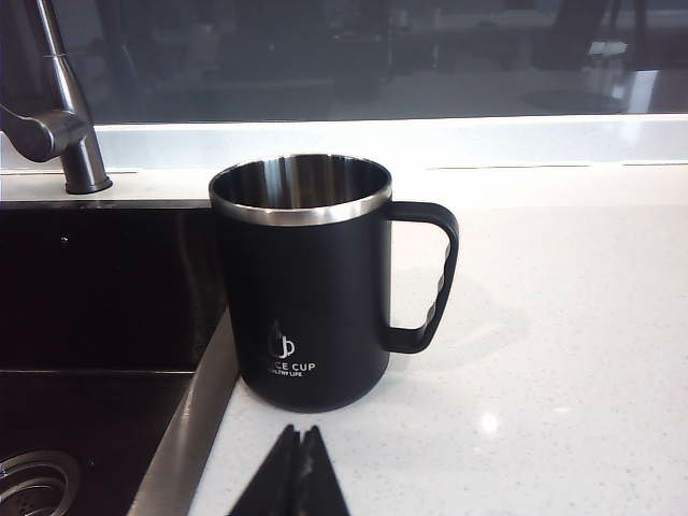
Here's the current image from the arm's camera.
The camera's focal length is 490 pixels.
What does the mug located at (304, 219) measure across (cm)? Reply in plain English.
About 10 centimetres, judging by the image.
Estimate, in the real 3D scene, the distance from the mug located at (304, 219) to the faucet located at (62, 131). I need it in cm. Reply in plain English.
Roughly 42 centimetres.
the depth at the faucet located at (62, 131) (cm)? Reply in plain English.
49 centimetres or so.
